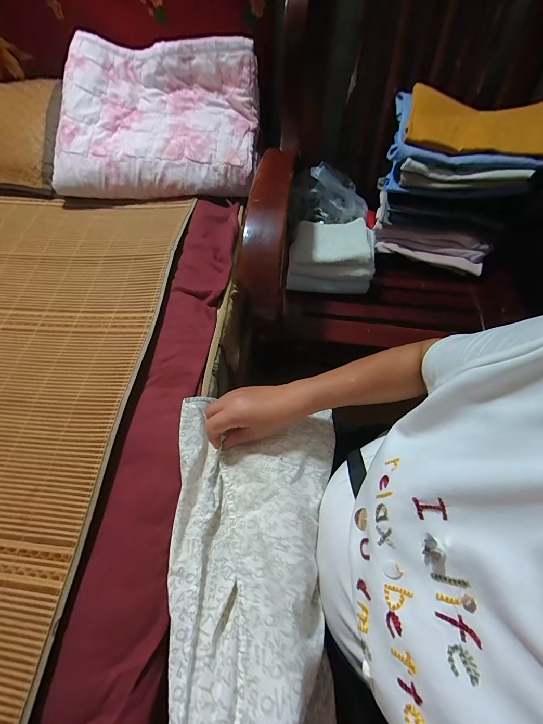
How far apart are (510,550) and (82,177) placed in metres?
0.90

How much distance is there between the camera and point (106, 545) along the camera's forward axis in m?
0.37

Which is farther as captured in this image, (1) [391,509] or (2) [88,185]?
(2) [88,185]

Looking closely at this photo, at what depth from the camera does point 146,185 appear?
2.160 feet

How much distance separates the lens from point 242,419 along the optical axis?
394 mm

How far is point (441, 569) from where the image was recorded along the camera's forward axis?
0.22 meters

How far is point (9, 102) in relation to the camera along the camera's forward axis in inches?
28.37

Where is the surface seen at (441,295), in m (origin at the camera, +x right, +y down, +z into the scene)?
(0.416, -0.162, 0.722)

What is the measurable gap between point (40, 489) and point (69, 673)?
20.7 centimetres

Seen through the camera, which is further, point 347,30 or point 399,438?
point 347,30

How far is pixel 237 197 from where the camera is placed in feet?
2.25

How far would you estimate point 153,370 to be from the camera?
0.49 metres

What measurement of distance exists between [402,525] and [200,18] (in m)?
1.01

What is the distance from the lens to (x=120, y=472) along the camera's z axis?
41.1cm

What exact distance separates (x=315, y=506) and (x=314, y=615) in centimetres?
11.5

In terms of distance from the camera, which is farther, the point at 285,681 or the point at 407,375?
the point at 407,375

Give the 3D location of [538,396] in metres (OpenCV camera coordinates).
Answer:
(0.188, 0.024, 0.207)

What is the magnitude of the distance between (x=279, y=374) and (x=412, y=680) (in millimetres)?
589

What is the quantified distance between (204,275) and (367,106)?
1.896 ft

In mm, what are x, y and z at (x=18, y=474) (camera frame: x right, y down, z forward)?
(-356, 158, 416)

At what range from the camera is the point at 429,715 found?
199mm

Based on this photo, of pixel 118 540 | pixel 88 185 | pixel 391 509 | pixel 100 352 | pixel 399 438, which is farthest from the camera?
pixel 88 185

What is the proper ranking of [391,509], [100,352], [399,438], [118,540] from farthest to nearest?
[100,352]
[118,540]
[399,438]
[391,509]
